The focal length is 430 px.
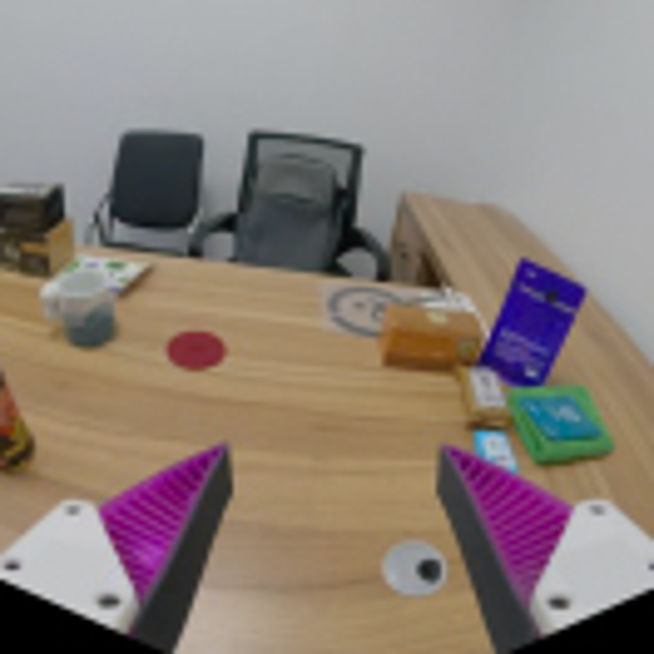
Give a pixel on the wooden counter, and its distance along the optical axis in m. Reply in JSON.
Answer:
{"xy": [279, 433], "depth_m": 0.528}

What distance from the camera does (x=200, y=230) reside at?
52.04 inches

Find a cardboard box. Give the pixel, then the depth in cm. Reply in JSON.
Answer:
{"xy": [12, 230], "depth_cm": 65.5}

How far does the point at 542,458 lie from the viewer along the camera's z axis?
518mm

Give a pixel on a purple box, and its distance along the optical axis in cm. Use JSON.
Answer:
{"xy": [537, 319], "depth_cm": 63.2}

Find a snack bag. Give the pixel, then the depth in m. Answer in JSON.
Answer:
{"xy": [428, 334], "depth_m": 0.640}

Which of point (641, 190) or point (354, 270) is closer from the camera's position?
point (641, 190)

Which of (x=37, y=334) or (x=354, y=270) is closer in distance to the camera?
(x=37, y=334)

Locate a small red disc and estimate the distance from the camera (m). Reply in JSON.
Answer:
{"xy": [200, 349], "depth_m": 0.636}

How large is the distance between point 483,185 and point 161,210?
56.39 inches

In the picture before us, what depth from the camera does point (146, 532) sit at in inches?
3.69

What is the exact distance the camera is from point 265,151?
146.2 centimetres

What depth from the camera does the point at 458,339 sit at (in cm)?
64.7

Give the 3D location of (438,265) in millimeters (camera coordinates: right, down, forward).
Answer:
(281, -154, 1061)

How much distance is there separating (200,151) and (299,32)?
25.71 inches

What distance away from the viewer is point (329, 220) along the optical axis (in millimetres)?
1421

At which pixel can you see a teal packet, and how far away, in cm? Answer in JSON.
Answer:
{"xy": [572, 428], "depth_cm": 54.7}

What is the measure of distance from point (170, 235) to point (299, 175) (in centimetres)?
84.0

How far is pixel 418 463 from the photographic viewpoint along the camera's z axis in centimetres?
51.9

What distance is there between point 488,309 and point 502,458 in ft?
1.424

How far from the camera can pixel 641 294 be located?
2.864 ft

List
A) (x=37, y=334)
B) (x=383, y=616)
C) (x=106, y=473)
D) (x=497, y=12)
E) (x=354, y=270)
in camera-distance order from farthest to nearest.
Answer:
1. (x=354, y=270)
2. (x=497, y=12)
3. (x=37, y=334)
4. (x=106, y=473)
5. (x=383, y=616)

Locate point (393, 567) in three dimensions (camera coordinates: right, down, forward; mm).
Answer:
(66, 249, 393)
